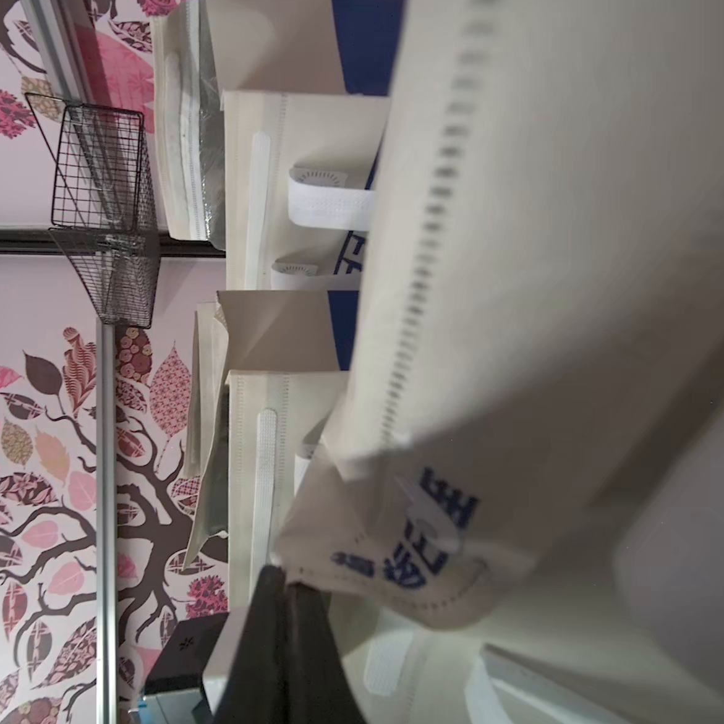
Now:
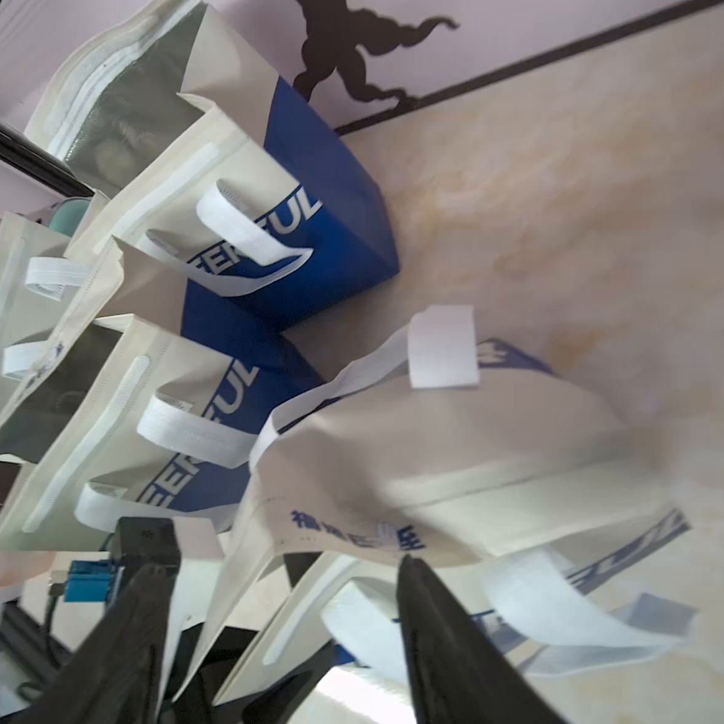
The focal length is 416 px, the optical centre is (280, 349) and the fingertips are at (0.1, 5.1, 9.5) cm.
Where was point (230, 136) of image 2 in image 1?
[265, 109]
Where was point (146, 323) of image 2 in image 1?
[247, 373]
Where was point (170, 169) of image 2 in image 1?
[244, 189]
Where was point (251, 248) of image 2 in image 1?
[366, 219]
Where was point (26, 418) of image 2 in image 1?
[218, 497]
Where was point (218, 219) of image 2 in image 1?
[309, 211]
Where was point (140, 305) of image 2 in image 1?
[268, 353]
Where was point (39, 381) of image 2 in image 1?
[208, 459]
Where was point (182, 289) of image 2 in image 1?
[324, 310]
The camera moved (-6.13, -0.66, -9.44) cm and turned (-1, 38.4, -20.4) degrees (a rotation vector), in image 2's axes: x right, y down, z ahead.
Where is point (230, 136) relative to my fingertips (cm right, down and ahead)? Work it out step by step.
Same point in image 1: (265, 109)
Lens distortion: small
Without the rotation = (265, 109) rotated by (1, -38.4, 20.4) degrees = (56, 3)
Parallax in x = 56 − 230 = -174 px
Pixels from centre = 56 − 280 = -224 px
Depth = (focal length × move right − pixels from centre × move ahead) / parallax = (416 × (-6.13) − (-224) × (-9.44)) / (-174) = (-2550.08 − 2114.56) / (-174) = -4664.64 / (-174) = 26.8 cm
Right of the camera ≈ -3.2 cm
Down from the camera ≈ -12.7 cm
Offset = (right, down, depth) − fingertips = (-3.2, -12.7, 26.8) − (0.1, 5.1, 9.5) = (-3.3, -17.8, 17.3) cm
Between the fingers? no
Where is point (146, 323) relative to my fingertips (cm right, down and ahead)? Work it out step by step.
Same point in image 1: (247, 373)
Lens distortion: small
Without the rotation = (247, 373) rotated by (1, -38.4, 20.4) degrees = (-107, 292)
Parallax in x = -107 − 146 = -253 px
Pixels from centre = -107 − 280 = -387 px
Depth = (focal length × move right − pixels from centre × move ahead) / parallax = (416 × (-6.13) − (-387) × (-9.44)) / (-253) = (-2550.08 − 3653.28) / (-253) = -6203.36 / (-253) = 24.5 cm
Right of the camera = (x − centre x) × depth / focal length = (146 − 280) × 24.5 / 416 = -7.9 cm
Down from the camera = (y − centre y) × depth / focal length = (323 − 349) × 24.5 / 416 = -1.5 cm
Offset = (right, down, depth) − fingertips = (-7.9, -1.5, 24.5) − (0.1, 5.1, 9.5) = (-8.0, -6.6, 15.0) cm
Between the fingers? no
